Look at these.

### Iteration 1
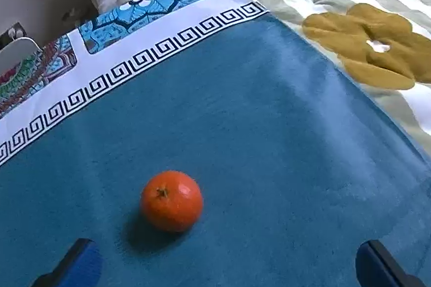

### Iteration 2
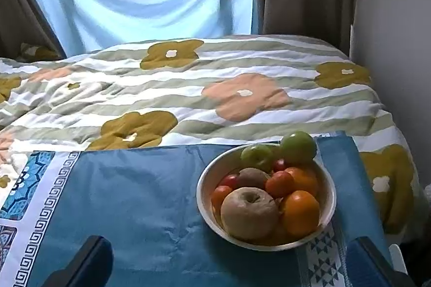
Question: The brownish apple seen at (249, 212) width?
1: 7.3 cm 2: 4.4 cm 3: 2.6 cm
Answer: 1

